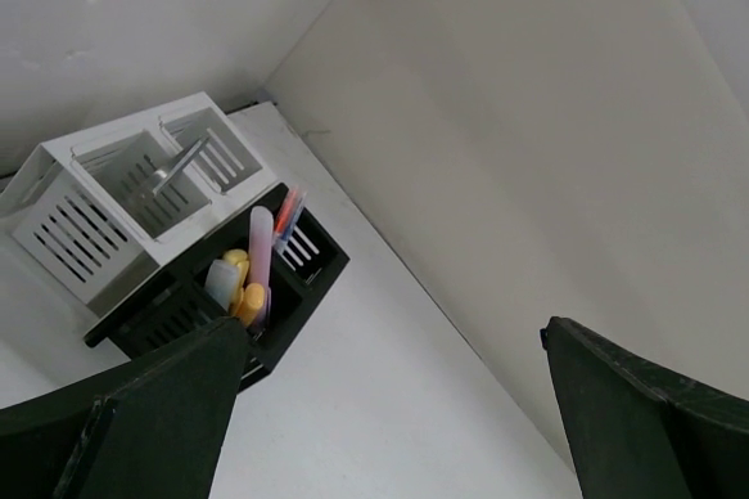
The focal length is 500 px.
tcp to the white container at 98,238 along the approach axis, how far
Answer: Approx. 16.3 cm.
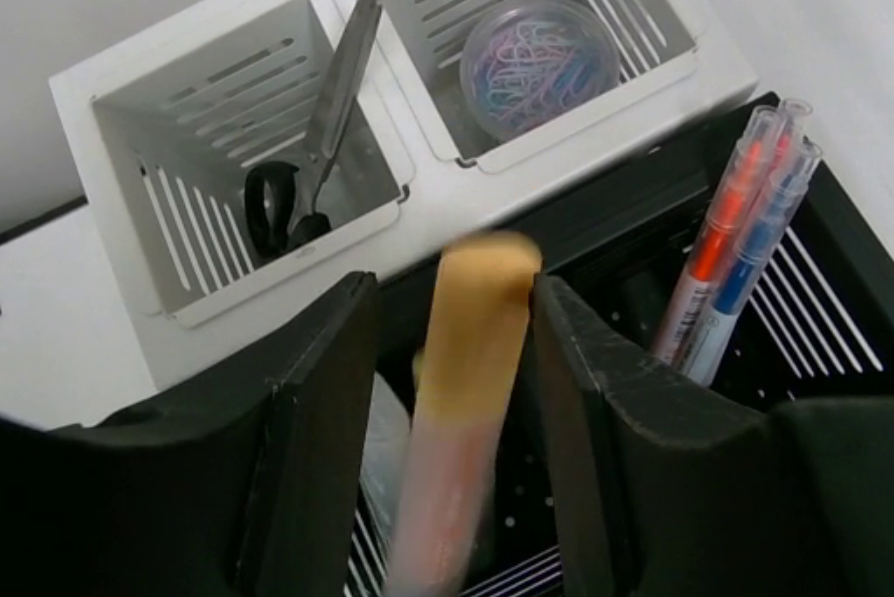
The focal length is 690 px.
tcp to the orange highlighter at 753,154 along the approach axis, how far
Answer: Approx. 3.6 cm.
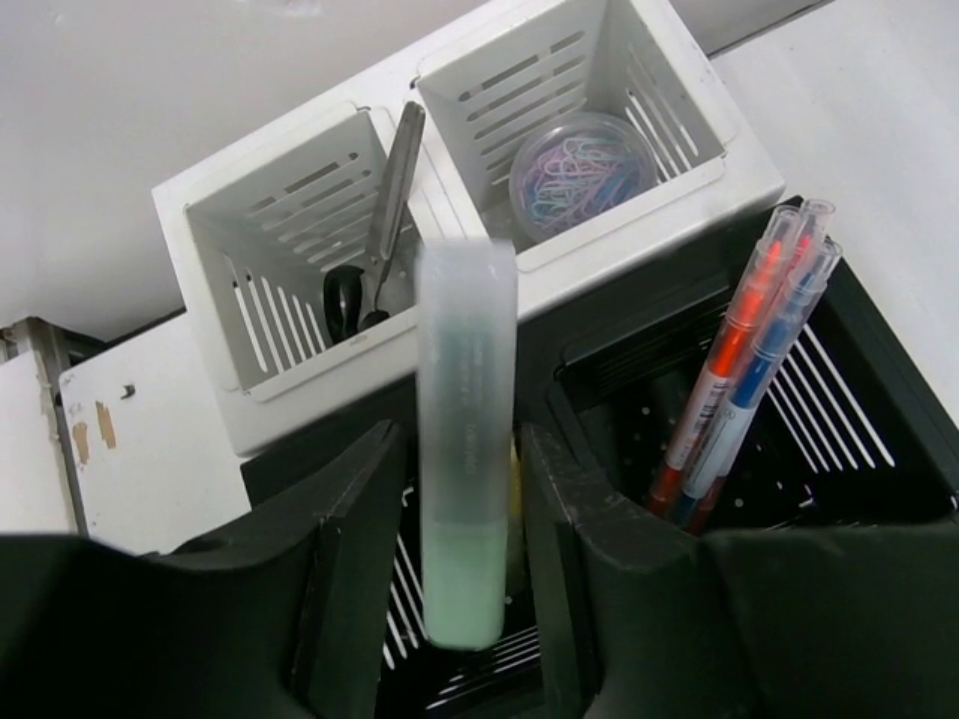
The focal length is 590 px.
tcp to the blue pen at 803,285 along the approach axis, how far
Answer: Approx. 2.8 cm.
